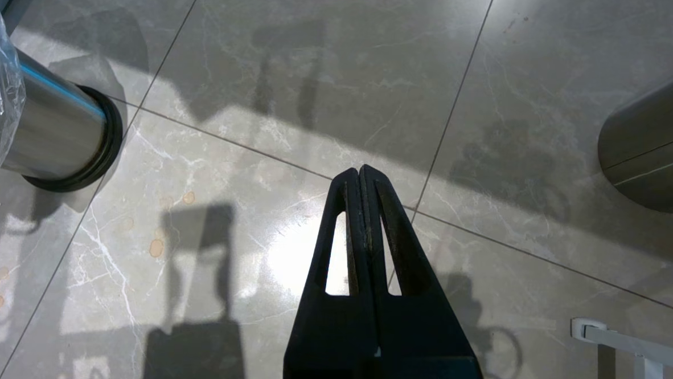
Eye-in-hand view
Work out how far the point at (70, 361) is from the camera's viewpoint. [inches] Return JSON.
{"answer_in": 25.1}
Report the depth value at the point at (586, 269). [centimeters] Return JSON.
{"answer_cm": 61.2}
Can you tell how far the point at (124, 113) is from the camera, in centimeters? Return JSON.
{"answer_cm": 72.9}
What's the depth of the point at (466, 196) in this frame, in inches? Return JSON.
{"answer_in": 25.5}
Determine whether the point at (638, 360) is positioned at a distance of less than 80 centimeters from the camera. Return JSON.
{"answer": true}
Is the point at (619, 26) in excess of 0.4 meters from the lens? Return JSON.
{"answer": true}
